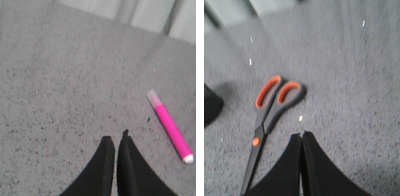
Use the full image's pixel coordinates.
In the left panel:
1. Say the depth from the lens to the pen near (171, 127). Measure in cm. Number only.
33.5
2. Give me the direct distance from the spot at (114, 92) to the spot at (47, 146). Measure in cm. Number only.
14.5
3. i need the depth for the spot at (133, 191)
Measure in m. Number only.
0.071
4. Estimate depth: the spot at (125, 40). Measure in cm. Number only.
53.1
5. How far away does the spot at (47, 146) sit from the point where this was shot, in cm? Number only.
27.6
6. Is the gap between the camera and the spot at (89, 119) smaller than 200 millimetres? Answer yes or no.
No.
